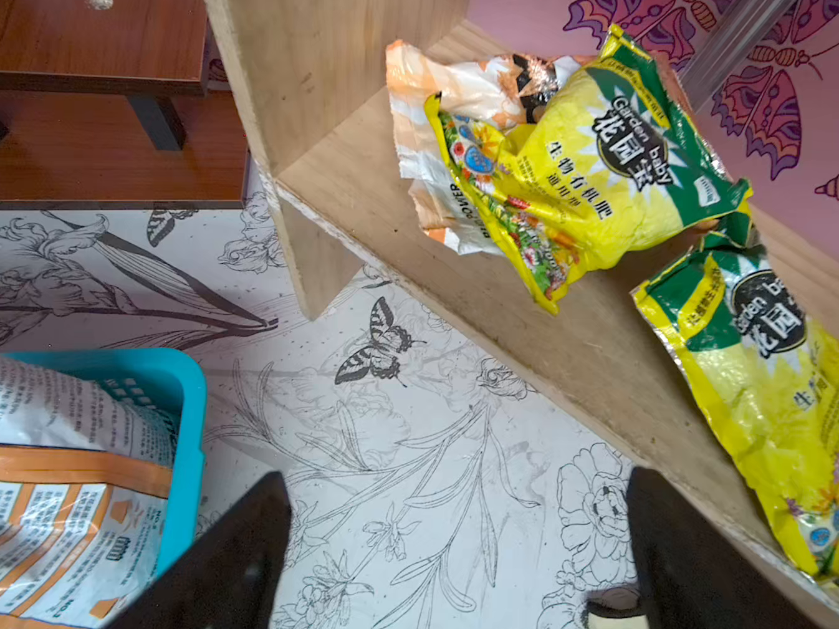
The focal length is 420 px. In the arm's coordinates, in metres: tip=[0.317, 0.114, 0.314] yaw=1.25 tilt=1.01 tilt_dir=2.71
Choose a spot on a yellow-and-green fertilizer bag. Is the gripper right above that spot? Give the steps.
Yellow-and-green fertilizer bag: pixel (806, 421)
Where the gripper would land: (396, 519)
Offset right in the image ≈ 0.162 m
Offset up in the image ≈ 0.034 m
Image right, in the arm's axes = (cos(yaw), sin(yaw)) = (cos(1.25), sin(1.25)) = (0.315, 0.949)
Image up, in the arm's axes = (-sin(yaw), cos(yaw)) = (-0.949, 0.315)
Move = offset right · image right + offset up · image up = 0.162 · (0.315, 0.949) + 0.034 · (-0.949, 0.315) = (0.019, 0.164) m
Goal = tip + move = (0.317, 0.114) + (0.019, 0.164) = (0.336, 0.278) m
Distance to move = √(0.019² + 0.164²) = 0.165 m
Lined up (within 0.02 m)? 0.165 ≥ 0.02, so no
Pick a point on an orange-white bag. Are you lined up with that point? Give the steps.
Orange-white bag: pixel (25, 470)
Where the gripper would land: (396, 519)
Offset right in the image ≈ -0.180 m
Offset up in the image ≈ 0.013 m
Image right, in the arm's axes = (cos(yaw), sin(yaw)) = (cos(1.25), sin(1.25)) = (0.315, 0.949)
Image up, in the arm's axes = (-sin(yaw), cos(yaw)) = (-0.949, 0.315)
Move = offset right · image right + offset up · image up = -0.180 · (0.315, 0.949) + 0.013 · (-0.949, 0.315) = (-0.069, -0.167) m
Goal = tip + move = (0.317, 0.114) + (-0.069, -0.167) = (0.248, -0.053) m
Distance to move = √((-0.069)² + (-0.167)²) = 0.181 m
Lined up (within 0.02 m)? 0.181 ≥ 0.02, so no
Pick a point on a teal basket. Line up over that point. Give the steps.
Teal basket: pixel (154, 377)
Where the gripper would land: (396, 519)
Offset right in the image ≈ -0.172 m
Offset up in the image ≈ 0.073 m
Image right, in the arm's axes = (cos(yaw), sin(yaw)) = (cos(1.25), sin(1.25)) = (0.315, 0.949)
Image up, in the arm's axes = (-sin(yaw), cos(yaw)) = (-0.949, 0.315)
Move = offset right · image right + offset up · image up = -0.172 · (0.315, 0.949) + 0.073 · (-0.949, 0.315) = (-0.123, -0.140) m
Goal = tip + move = (0.317, 0.114) + (-0.123, -0.140) = (0.194, -0.026) m
Distance to move = √((-0.123)² + (-0.140)²) = 0.186 m
Lined up to begin with (within 0.02 m)? 0.186 ≥ 0.02, so no
